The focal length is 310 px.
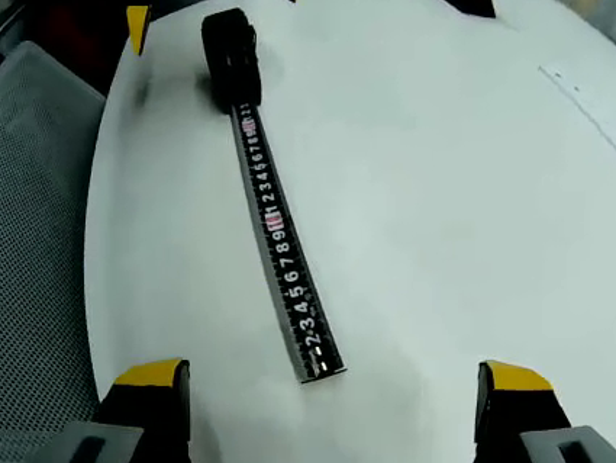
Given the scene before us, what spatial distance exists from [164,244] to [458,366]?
21.7 centimetres

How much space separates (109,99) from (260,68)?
213mm

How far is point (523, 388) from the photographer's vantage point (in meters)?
0.08

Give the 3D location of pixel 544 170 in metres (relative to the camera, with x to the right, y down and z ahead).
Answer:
(0.216, -0.053, 0.217)

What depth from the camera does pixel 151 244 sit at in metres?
0.21

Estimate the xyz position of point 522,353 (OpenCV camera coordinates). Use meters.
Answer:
(0.139, 0.084, 0.156)

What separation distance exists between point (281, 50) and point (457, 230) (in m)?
0.28

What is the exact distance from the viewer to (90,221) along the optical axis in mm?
228

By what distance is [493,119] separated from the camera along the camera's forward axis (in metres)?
0.25

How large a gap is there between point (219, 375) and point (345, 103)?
0.792 ft

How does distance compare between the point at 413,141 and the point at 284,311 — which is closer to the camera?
the point at 284,311

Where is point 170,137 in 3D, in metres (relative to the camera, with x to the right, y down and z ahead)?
(-0.133, -0.087, 0.263)

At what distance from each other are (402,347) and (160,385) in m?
0.13

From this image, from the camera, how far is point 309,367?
6.21 inches

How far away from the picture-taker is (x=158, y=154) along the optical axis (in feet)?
0.83

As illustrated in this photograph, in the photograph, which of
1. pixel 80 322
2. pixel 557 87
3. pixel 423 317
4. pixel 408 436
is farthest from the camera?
pixel 557 87

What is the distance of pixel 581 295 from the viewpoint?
16.5 centimetres

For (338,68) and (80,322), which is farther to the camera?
(338,68)

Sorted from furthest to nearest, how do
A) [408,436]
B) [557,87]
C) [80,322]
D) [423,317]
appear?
[557,87], [80,322], [423,317], [408,436]

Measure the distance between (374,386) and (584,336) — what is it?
16.8cm

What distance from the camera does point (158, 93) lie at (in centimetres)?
30.2

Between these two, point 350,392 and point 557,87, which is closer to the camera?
point 350,392

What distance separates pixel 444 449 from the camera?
13.7cm
